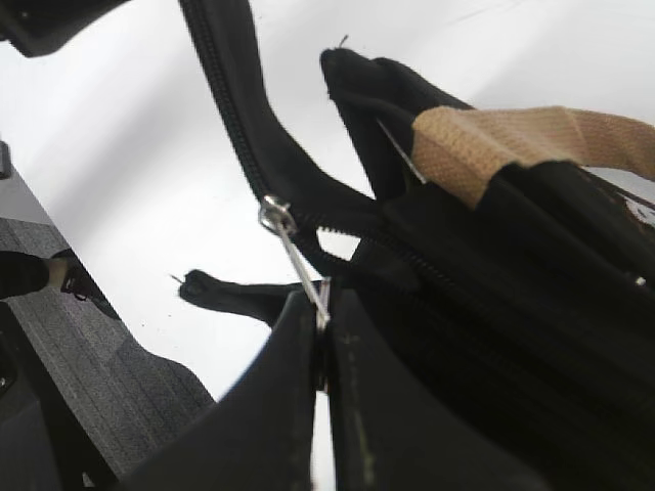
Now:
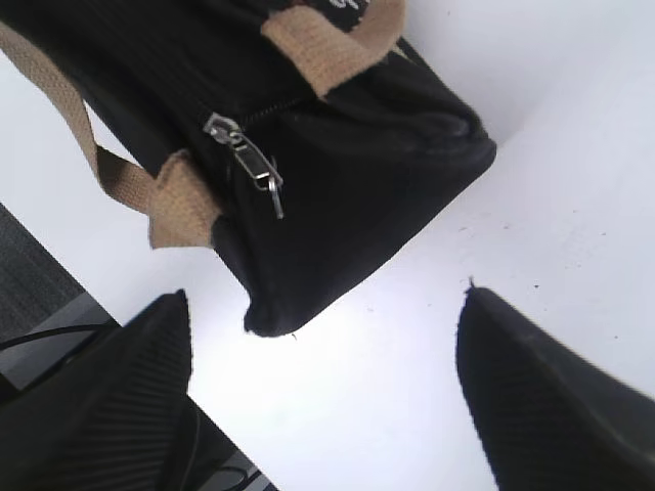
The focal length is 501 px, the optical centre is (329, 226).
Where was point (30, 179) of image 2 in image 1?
[214, 363]
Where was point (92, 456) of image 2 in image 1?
on the gripper
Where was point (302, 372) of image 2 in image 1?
out of view
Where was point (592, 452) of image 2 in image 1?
on the gripper
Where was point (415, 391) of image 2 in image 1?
out of view
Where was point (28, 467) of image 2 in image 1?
on the gripper
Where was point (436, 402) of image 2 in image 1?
out of view
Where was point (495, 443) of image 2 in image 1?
on the gripper
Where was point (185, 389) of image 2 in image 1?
on the gripper
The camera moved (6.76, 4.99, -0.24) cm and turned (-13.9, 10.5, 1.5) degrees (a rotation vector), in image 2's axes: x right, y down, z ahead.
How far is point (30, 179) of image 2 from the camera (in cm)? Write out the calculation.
In image 1: (214, 363)
Lens distortion: small
Corrected for the turn = (214, 363) rotated by (13.9, -10.5, -1.5) degrees = (120, 246)
Shift in x = 120 - 30 = 90 px
Pixels from centre = 120 - 329 = -209 px
Depth = (focal length * move right - pixels from centre * move ahead) / shift = (501 * 6.76 - (-209) * (-0.24)) / 90 = (3386.76 - 50.16) / 90 = 3336.6 / 90 = 37.1 cm
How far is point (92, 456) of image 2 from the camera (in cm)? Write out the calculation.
In image 1: it moves with the camera, so can't triangulate
Depth by eye ≈ 7.3 cm
